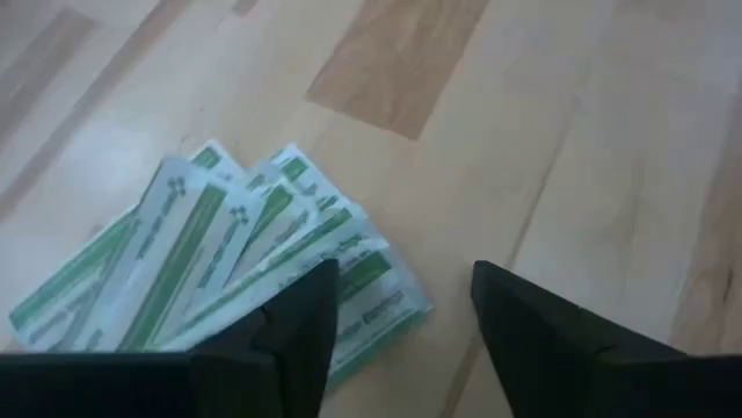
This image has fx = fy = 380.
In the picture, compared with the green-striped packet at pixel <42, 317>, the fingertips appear higher.
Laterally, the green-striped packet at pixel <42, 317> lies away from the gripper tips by 12.0 cm left.
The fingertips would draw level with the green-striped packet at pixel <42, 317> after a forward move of 0.7 cm.
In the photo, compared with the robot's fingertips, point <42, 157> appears higher.
